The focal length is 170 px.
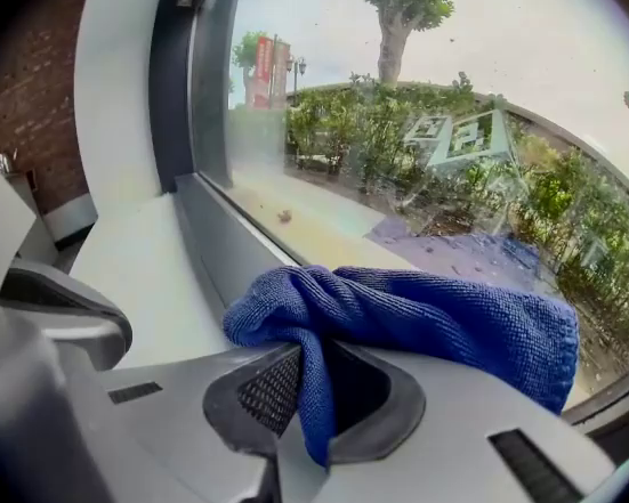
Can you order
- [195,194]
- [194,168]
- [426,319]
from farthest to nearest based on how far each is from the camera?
[194,168], [195,194], [426,319]

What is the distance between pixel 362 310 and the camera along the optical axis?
0.287ft

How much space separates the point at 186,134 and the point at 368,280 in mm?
663

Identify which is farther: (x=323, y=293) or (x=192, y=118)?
(x=192, y=118)

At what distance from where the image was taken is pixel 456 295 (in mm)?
67

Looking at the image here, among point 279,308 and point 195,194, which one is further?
point 195,194

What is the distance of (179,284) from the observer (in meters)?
0.212

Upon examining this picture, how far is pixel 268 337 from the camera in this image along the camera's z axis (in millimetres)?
95

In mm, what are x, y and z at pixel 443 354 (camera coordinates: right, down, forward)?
(60, 48, 61)

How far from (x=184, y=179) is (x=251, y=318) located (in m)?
0.573

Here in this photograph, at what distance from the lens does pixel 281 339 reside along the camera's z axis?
9.4 centimetres

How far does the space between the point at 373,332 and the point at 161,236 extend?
417 mm

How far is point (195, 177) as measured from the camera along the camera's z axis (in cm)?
45.5

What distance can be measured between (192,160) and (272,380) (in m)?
0.666

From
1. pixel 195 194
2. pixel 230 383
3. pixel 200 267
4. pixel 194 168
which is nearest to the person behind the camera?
pixel 230 383

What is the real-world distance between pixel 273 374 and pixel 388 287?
7.4cm

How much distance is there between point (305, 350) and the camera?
0.086 m

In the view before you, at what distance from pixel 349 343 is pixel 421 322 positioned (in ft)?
0.128

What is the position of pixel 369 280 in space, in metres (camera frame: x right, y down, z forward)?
(0.032, 0.017, 0.098)

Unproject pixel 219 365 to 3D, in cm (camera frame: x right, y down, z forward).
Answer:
(-3.9, 4.6, 5.7)

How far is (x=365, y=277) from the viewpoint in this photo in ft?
0.325

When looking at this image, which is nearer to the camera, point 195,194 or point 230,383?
point 230,383

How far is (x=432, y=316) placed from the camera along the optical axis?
6.9cm
